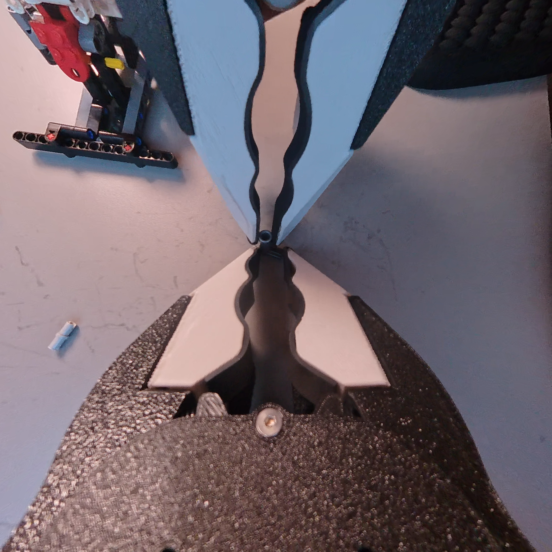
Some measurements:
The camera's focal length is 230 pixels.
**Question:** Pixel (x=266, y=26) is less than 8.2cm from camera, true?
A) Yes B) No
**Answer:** B) No

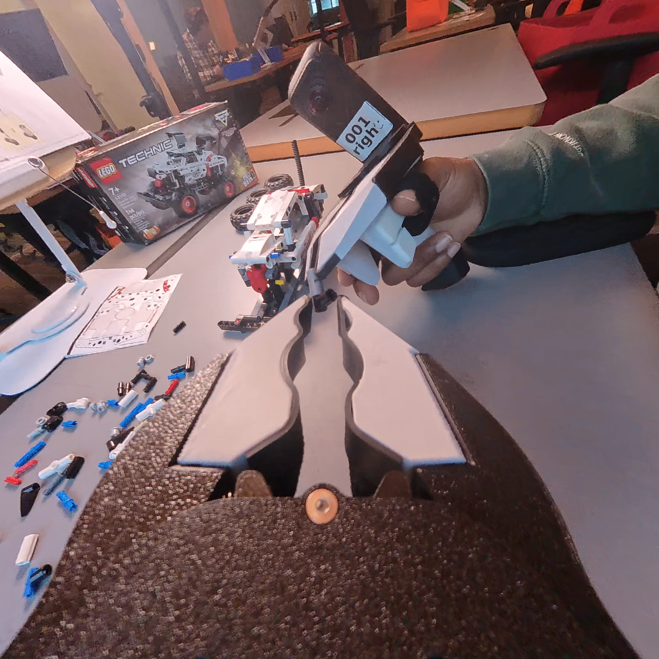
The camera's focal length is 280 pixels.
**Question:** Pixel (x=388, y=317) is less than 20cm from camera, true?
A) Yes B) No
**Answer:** B) No

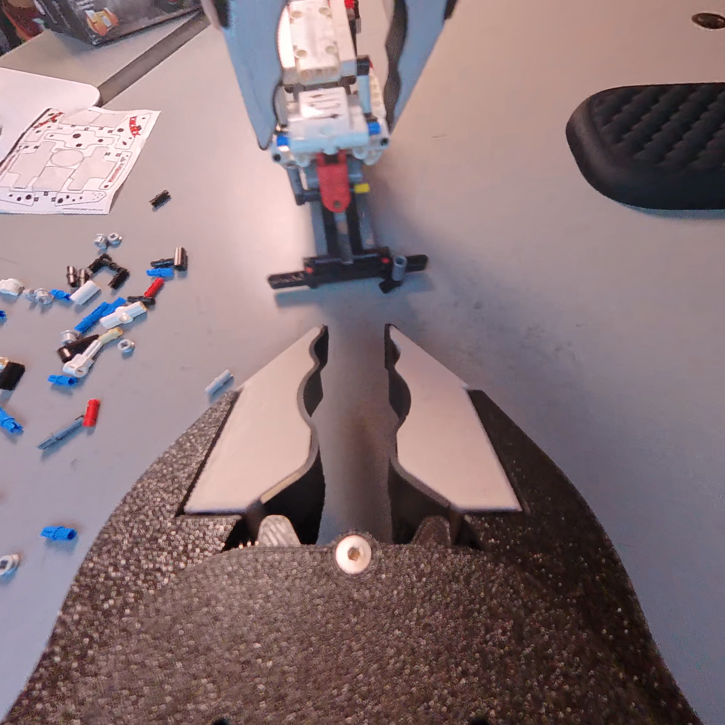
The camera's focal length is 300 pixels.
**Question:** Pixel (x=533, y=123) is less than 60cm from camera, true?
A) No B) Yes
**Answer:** B) Yes

